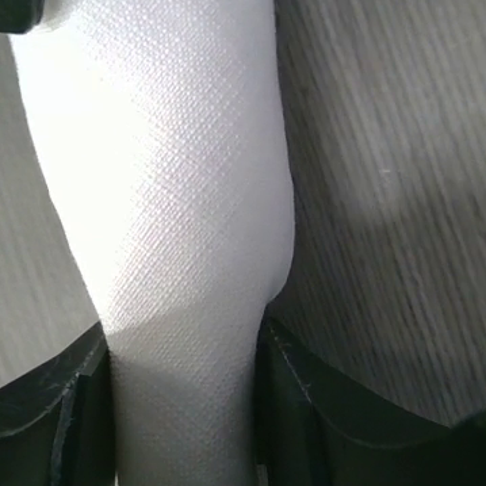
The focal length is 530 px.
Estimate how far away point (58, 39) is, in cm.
10.8
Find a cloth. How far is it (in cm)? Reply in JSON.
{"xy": [148, 62], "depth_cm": 10.5}
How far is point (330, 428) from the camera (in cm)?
6.9
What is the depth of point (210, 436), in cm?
11.2
